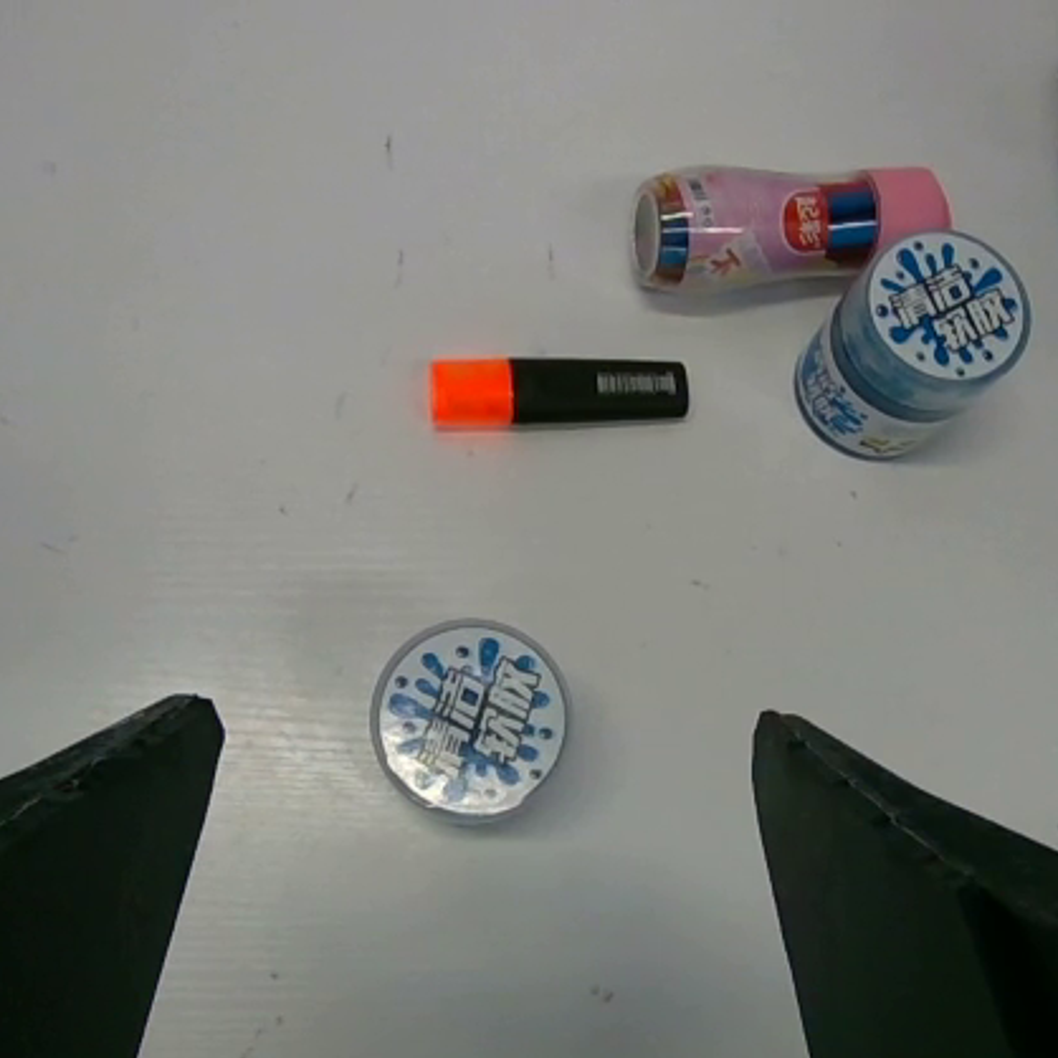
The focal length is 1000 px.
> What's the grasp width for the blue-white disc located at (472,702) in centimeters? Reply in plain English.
I'd put it at 6.1 centimetres.
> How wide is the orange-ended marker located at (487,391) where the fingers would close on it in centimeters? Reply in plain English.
2.5 centimetres
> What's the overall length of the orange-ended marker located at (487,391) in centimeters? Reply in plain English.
It's about 10.3 centimetres long.
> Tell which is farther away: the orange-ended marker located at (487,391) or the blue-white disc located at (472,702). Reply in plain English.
The orange-ended marker is the more distant one.
